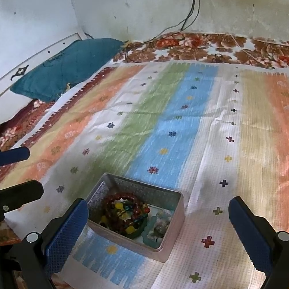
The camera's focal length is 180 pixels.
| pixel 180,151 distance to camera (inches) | 15.2 |
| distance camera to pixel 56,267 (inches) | 2.5 |
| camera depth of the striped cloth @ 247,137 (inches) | 14.1 |
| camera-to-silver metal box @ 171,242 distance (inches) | 8.7 |
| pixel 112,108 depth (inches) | 23.0 |
